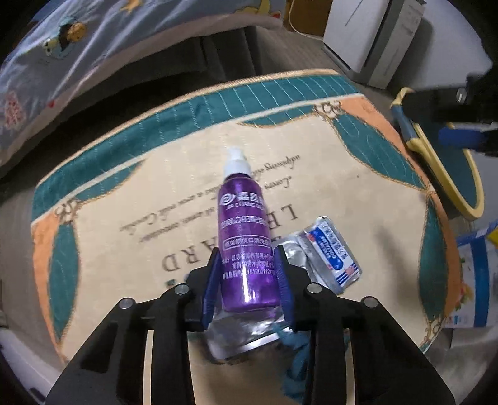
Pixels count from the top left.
the purple spray bottle at pixel column 249, row 286 physical width - 3.1 cm
the purple spray bottle at pixel column 249, row 286 depth - 9.6 cm
